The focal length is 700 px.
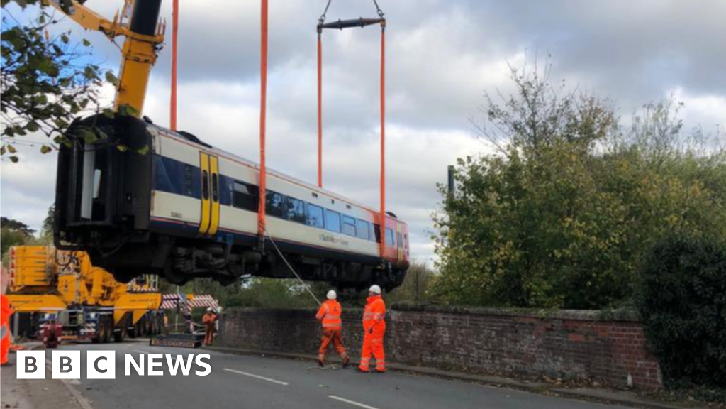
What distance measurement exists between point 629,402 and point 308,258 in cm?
1086

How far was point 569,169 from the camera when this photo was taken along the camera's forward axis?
49.8ft

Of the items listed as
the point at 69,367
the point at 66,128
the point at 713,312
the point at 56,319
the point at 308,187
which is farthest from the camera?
the point at 56,319

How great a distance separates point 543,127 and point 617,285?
7.72 meters

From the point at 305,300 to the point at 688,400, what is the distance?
23.2m

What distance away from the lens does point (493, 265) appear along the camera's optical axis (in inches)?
603

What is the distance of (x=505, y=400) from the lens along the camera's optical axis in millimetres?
10625

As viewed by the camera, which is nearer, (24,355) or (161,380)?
(161,380)

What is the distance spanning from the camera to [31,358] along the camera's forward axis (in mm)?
18062

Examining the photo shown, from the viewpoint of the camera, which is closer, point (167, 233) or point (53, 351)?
point (167, 233)

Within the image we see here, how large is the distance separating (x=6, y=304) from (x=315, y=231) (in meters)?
9.40

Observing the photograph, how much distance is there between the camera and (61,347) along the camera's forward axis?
80.5 feet

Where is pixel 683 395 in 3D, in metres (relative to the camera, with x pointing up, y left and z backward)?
(-2.84, -4.77, -10.34)

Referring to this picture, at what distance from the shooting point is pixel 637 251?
47.2 feet

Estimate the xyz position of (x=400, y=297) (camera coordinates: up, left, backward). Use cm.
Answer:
(-397, -159, -2962)

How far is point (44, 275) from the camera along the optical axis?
87.6 ft

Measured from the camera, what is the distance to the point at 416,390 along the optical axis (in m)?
11.6

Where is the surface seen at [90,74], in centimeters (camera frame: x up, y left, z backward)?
(100, 209, -534)

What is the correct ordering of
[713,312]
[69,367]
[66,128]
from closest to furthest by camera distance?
1. [66,128]
2. [713,312]
3. [69,367]

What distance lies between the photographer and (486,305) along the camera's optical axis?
1577 centimetres

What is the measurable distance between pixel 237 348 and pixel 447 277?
9.24m

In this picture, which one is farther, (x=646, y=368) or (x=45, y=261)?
(x=45, y=261)

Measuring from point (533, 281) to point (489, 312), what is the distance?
1543 mm
